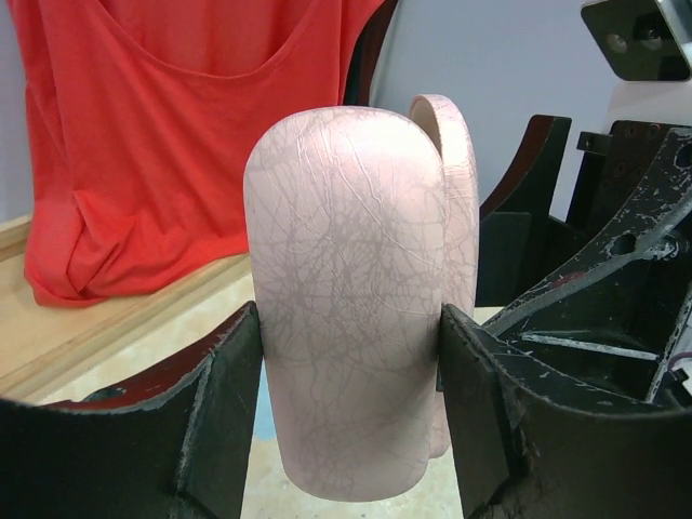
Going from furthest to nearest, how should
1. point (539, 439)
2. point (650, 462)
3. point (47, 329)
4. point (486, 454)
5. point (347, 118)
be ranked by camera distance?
point (47, 329) → point (347, 118) → point (486, 454) → point (539, 439) → point (650, 462)

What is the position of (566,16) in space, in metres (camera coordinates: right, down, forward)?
(0.337, -0.382, 0.655)

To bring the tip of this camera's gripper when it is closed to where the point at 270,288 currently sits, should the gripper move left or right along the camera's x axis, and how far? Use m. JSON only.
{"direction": "left", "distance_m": 0.026}

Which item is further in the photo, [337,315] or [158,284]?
[158,284]

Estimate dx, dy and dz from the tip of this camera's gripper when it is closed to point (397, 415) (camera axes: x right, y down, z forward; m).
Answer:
(0.014, 0.032, -0.010)

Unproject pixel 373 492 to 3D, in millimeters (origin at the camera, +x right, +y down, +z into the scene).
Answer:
(8, 83, 149)

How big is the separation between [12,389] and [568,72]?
2.853ft

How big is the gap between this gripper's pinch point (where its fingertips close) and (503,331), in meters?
0.054

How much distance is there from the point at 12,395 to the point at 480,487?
51.1cm

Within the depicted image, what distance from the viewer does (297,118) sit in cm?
12.2

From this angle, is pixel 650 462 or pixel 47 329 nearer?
pixel 650 462

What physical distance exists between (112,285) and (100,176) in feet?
0.451

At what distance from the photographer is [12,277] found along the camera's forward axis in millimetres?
554

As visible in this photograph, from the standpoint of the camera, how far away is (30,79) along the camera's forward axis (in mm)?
454

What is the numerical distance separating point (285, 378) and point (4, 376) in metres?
0.507

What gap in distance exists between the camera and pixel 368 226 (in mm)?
118

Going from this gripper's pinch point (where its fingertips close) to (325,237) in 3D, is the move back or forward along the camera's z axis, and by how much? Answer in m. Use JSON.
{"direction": "back", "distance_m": 0.029}

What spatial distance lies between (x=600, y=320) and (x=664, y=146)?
6.4cm

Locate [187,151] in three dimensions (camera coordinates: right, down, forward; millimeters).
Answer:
(-203, -134, 521)

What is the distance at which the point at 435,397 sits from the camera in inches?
6.01

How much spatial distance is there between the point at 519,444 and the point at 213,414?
64mm

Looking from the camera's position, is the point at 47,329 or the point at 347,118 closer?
the point at 347,118

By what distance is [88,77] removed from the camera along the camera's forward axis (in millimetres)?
450

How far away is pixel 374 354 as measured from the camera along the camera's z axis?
0.131 meters

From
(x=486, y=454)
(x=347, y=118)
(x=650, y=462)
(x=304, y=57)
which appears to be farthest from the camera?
(x=304, y=57)

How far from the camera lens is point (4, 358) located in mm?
485

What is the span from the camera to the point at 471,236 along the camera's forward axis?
141 millimetres
